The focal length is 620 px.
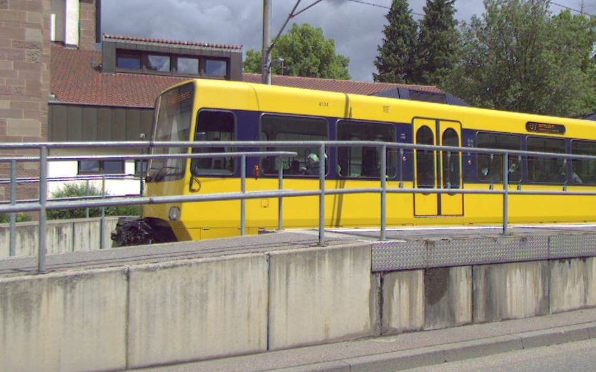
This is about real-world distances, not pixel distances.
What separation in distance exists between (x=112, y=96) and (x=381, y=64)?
28.8m

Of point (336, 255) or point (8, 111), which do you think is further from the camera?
point (8, 111)

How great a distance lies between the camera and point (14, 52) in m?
19.2

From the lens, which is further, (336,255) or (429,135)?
(429,135)

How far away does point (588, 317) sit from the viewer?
6.87 metres

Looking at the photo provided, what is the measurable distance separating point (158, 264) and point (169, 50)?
90.6ft

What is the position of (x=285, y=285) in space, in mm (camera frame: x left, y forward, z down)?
(107, 5386, 828)

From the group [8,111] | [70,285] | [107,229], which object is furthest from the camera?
[8,111]

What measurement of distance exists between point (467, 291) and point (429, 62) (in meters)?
41.5

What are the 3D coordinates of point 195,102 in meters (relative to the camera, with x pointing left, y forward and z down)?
(1.80, 10.88, -1.41)

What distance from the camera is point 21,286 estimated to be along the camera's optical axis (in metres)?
4.25

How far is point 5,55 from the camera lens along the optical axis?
1910cm

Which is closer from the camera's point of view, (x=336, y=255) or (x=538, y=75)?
(x=336, y=255)

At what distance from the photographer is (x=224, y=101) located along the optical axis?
11.1m

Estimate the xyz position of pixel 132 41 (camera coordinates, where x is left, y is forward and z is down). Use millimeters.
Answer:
(8041, 30155, -6744)

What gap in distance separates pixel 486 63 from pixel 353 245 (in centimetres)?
2219

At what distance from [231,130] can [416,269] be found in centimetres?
579

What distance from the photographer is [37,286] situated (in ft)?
14.2

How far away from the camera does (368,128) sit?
15381 millimetres

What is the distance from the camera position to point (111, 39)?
2983cm

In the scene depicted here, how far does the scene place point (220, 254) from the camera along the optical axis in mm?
5175

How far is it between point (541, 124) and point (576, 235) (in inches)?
347

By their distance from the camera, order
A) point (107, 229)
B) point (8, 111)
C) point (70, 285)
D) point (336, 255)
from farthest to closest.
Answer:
point (8, 111) → point (107, 229) → point (336, 255) → point (70, 285)
